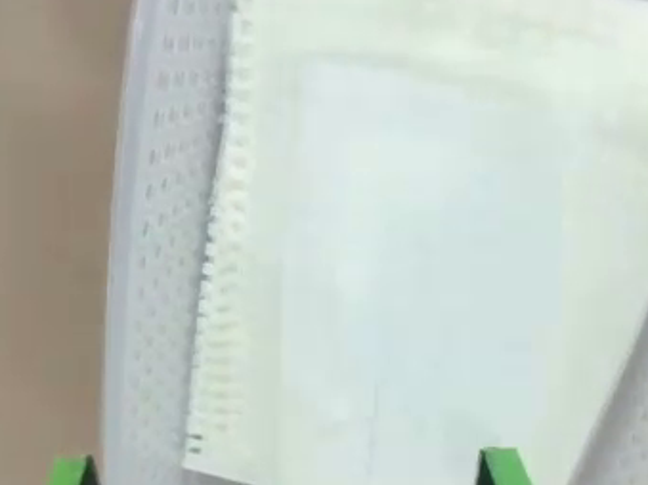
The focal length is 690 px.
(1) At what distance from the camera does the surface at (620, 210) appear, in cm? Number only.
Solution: 25.3
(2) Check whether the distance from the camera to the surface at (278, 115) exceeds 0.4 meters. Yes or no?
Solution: no
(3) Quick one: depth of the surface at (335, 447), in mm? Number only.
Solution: 300
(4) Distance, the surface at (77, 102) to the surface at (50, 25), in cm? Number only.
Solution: 3.5
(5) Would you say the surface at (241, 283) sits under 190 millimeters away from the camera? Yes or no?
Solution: no
